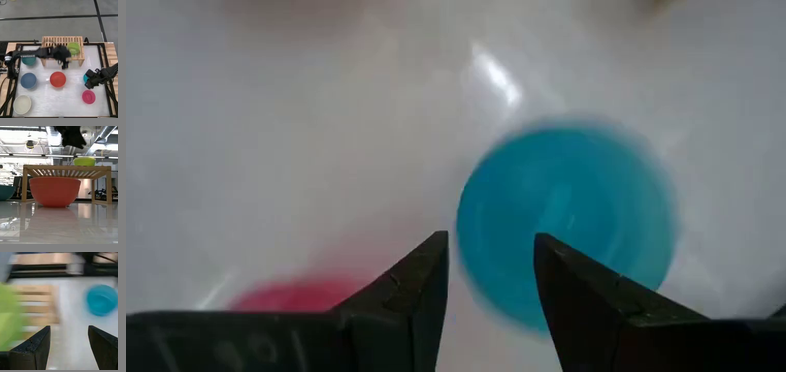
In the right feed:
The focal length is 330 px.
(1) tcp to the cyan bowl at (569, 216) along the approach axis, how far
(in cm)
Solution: 13 centimetres.
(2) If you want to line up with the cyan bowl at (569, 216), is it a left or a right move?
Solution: Right.
